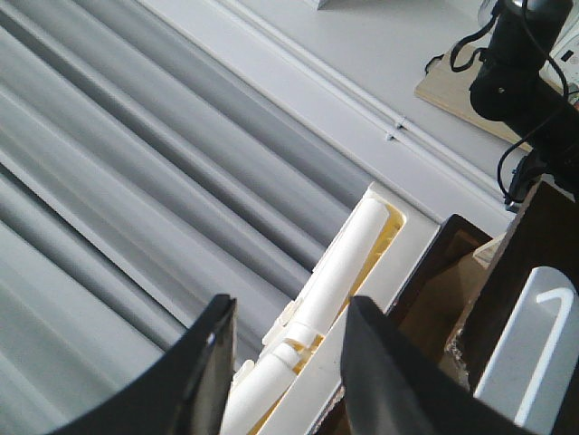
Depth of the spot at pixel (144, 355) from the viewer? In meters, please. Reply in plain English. That's 0.803m.
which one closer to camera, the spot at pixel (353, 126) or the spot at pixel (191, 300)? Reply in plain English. the spot at pixel (191, 300)
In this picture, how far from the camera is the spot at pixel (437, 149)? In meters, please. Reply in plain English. Close to 1.099m.
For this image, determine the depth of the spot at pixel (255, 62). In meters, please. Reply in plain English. The camera is 1.228m from the spot at pixel (255, 62).
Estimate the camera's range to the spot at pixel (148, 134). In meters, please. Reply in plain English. It's about 1.100m away.
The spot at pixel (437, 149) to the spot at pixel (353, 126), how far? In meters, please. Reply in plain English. It comes to 0.217m.
